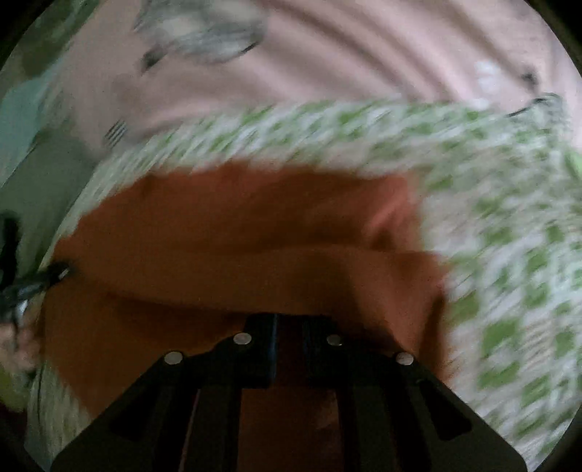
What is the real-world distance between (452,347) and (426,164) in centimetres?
15.4

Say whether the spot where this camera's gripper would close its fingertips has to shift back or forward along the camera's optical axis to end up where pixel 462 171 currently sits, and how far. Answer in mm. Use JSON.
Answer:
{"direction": "forward", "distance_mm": 24}

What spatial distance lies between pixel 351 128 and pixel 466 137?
0.141 metres

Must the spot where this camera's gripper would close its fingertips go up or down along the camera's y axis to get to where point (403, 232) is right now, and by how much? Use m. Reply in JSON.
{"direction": "up", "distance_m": 0.041}

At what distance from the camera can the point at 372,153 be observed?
0.196 m

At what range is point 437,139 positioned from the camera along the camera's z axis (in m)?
0.184

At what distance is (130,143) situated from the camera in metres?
0.366

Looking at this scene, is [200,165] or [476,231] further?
[200,165]

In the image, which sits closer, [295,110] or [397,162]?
[397,162]

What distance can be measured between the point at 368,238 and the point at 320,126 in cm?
17.2

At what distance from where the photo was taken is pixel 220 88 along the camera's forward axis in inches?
10.50

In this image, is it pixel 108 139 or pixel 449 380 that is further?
pixel 108 139

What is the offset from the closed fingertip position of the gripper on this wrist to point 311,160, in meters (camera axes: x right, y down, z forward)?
(0.022, -0.116, 0.085)

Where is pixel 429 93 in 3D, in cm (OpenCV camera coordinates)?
(18.4, -19.1, 20.3)

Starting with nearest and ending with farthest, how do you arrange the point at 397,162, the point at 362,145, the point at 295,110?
the point at 397,162, the point at 362,145, the point at 295,110

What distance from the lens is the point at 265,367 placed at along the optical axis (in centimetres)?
6.7

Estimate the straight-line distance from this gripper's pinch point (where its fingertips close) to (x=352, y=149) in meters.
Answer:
0.162

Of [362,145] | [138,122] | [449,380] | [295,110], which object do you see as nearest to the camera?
[449,380]

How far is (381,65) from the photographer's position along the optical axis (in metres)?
0.199

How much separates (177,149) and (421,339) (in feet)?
1.214

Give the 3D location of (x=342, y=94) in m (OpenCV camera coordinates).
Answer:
(0.071, -0.191, 0.244)

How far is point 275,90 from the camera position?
261mm

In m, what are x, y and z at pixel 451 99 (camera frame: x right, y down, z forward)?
(0.218, -0.187, 0.194)

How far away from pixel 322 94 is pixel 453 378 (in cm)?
32.7

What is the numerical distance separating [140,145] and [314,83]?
1.116ft

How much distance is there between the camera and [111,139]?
0.357 m

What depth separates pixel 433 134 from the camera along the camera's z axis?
189 millimetres
